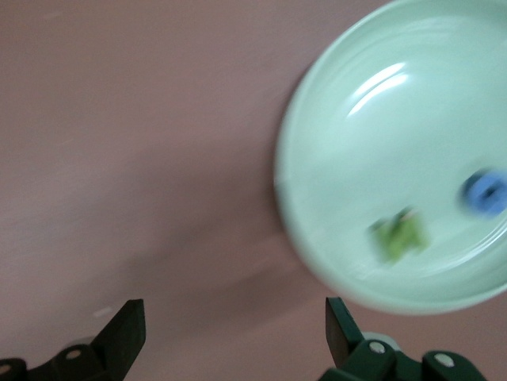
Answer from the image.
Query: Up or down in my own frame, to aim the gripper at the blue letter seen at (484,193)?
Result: In the gripper frame, the vertical direction toward the blue letter seen at (484,193) is up.
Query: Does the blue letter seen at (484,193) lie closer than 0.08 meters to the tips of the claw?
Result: No
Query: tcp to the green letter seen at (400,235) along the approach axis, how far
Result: 2.3 inches or so.
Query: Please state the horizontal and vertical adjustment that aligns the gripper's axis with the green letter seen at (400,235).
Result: The gripper should go 4.6 inches right and 0.9 inches up.
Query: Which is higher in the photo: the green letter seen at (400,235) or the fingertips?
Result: In the photo, the green letter seen at (400,235) appears higher than the fingertips.
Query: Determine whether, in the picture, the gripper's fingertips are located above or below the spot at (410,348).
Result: In the picture, the gripper's fingertips are above the spot at (410,348).
